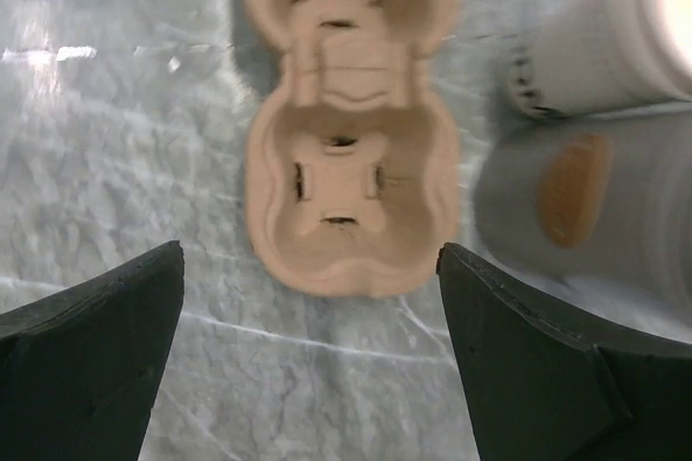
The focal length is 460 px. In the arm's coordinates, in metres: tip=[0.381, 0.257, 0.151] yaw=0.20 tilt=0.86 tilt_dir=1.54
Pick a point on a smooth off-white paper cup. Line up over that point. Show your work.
Smooth off-white paper cup: pixel (613, 49)
Where the gripper would land: (279, 230)
Offset right in the image ≈ 0.148 m
Offset up in the image ≈ 0.083 m
Image right, in the arm's axes = (cos(yaw), sin(yaw)) = (cos(0.20), sin(0.20)) = (0.980, 0.199)
Image up, in the arm's axes = (-sin(yaw), cos(yaw)) = (-0.199, 0.980)
Move = offset right × image right + offset up × image up = 0.148 × (0.980, 0.199) + 0.083 × (-0.199, 0.980) = (0.129, 0.111) m
New position = tip + move = (0.381, 0.257) + (0.129, 0.111) = (0.510, 0.368) m
Distance to move = √(0.129² + 0.111²) = 0.170 m
Lined up before moving (within 0.02 m)? 0.170 ≥ 0.02, so no
